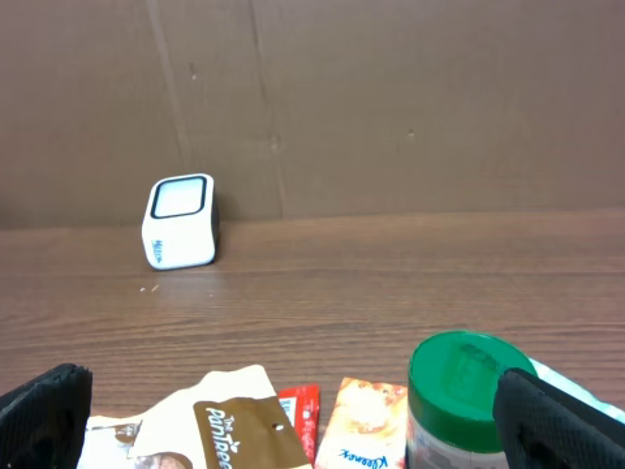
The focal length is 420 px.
**Question:** In this picture, how far from the camera is the spot at pixel (328, 112)? Answer in a sentence.
**Answer:** The spot at pixel (328, 112) appears at a camera distance of 57.1 centimeters.

**Question:** does the camera sit more than 20 centimeters from the spot at pixel (452, 113)
**Answer:** Yes

**Question:** Tell me the distance from the viewpoint to the spot at pixel (35, 52). Answer in a sentence.
**Answer:** The distance from the camera to the spot at pixel (35, 52) is 60.6 centimeters.

**Question:** how far away is the spot at pixel (339, 113) from the spot at pixel (328, 112)
Answer in a sentence.
**Answer:** The spot at pixel (339, 113) lies at a distance from the spot at pixel (328, 112) of about 1.4 centimeters.

**Question:** Looking at this photo, is the spot at pixel (300, 210) farther from the camera than the spot at pixel (604, 231)?
**Answer:** Yes

**Question:** the camera and the spot at pixel (361, 173) less than 30 centimeters apart?
**Answer:** No

